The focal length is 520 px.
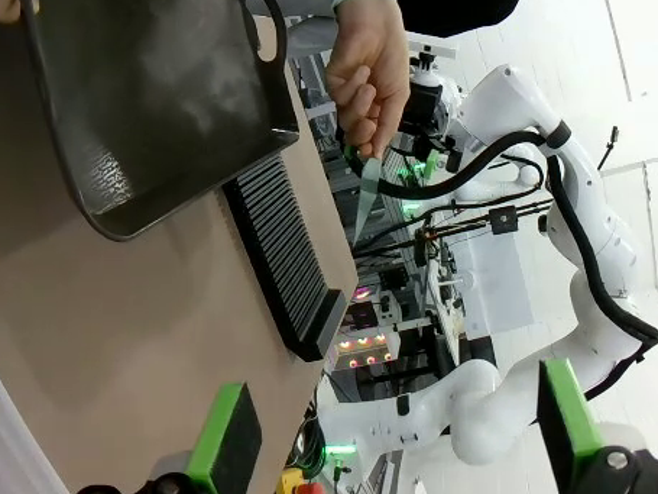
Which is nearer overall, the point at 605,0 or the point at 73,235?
the point at 73,235

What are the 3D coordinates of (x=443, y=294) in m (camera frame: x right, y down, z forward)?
(0.603, 0.255, 2.730)

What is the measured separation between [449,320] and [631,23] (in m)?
2.750

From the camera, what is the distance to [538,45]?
3.547 meters

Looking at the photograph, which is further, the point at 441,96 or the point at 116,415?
the point at 441,96

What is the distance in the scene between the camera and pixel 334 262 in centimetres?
100.4

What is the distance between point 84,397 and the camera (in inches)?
14.91

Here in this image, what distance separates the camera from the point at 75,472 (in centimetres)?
34.4

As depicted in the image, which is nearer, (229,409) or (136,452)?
(229,409)

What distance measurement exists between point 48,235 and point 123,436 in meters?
0.177

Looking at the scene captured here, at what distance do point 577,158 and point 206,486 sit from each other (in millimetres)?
677

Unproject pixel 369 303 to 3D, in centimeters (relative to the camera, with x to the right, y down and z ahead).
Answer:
(22.0, 31.0, 286.6)

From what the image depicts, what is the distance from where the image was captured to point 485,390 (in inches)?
37.91

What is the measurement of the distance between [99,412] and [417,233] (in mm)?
2317

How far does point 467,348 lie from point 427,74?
2.399m

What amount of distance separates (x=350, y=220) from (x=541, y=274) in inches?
78.79

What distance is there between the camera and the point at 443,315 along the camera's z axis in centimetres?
265.5

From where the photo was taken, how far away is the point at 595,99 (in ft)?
11.803

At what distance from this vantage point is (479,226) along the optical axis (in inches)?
98.19

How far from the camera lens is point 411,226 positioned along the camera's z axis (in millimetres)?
2605

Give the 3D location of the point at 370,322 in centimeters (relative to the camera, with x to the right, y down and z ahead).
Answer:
(23.3, 42.6, 294.0)

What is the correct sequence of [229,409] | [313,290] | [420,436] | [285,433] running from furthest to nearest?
[420,436] → [313,290] → [285,433] → [229,409]

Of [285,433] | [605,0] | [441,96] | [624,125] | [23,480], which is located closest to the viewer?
[23,480]
